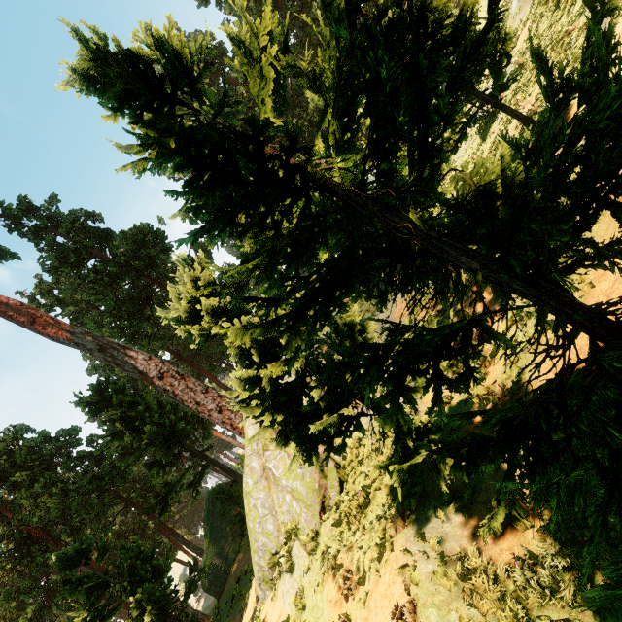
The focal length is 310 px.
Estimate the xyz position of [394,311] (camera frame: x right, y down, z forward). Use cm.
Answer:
(617, 4, 2309)

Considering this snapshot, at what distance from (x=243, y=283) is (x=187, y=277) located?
2.56 m

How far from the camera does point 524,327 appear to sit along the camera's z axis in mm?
6355

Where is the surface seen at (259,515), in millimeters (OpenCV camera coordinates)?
(-1687, 6763, 10281)

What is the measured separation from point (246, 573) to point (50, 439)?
2337cm

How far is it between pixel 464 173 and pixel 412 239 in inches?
61.6

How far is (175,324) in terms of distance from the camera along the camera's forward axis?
5.14 metres

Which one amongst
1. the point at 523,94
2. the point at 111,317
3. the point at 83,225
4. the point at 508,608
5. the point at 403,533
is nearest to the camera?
the point at 508,608

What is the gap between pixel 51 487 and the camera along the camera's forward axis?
1055 inches

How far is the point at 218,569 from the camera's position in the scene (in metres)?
18.4

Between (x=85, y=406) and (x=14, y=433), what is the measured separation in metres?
12.6

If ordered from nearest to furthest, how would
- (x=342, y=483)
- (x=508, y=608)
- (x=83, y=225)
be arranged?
(x=508, y=608)
(x=342, y=483)
(x=83, y=225)

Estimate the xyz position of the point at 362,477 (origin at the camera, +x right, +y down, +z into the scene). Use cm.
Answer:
(134, 438, 818)

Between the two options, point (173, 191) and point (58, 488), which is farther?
point (58, 488)

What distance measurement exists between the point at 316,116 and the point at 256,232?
37.6 meters

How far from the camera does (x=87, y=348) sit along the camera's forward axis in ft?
53.7

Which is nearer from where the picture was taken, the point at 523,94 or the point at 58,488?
the point at 523,94

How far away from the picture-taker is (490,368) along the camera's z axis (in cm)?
731

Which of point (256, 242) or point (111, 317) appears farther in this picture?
point (111, 317)

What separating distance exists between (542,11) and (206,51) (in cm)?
2395

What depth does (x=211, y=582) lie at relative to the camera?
18000mm

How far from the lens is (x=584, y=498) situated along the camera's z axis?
1.77 metres

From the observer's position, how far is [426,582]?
4.31 m
